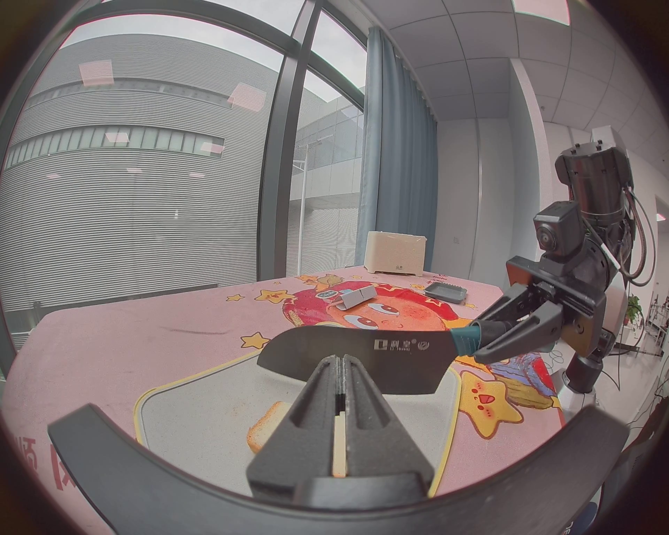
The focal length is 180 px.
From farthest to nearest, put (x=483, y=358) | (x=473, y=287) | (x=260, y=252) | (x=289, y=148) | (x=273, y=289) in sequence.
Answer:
1. (x=260, y=252)
2. (x=289, y=148)
3. (x=473, y=287)
4. (x=273, y=289)
5. (x=483, y=358)

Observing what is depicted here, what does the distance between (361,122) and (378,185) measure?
686 millimetres

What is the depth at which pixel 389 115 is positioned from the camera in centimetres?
103.1

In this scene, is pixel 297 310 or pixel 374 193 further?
pixel 374 193

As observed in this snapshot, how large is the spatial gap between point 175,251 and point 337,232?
97.0 cm

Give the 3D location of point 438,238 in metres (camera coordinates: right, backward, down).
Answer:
(1.614, -2.547, -0.429)

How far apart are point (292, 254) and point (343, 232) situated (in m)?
0.462

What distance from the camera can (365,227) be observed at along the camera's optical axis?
1115 mm

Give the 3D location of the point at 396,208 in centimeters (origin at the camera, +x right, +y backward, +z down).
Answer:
(42.3, -115.0, -38.7)

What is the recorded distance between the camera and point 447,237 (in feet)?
8.019

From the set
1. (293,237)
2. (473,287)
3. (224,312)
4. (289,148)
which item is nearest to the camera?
(224,312)

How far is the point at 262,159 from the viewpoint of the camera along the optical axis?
2.571 feet

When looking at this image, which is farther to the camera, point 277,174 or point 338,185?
point 338,185

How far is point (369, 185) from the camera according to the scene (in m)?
1.065

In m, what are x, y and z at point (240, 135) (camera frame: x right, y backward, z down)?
(-0.426, -0.669, -0.603)

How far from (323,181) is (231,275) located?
0.778 m

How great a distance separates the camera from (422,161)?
1800mm

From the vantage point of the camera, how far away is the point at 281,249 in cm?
79.2

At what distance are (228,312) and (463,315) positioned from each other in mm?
453

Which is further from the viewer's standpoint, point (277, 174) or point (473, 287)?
point (277, 174)

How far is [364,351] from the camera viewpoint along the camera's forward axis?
11.8 centimetres

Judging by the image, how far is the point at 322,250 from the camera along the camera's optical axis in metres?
1.196

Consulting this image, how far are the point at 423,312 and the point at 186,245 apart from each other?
2.800 ft
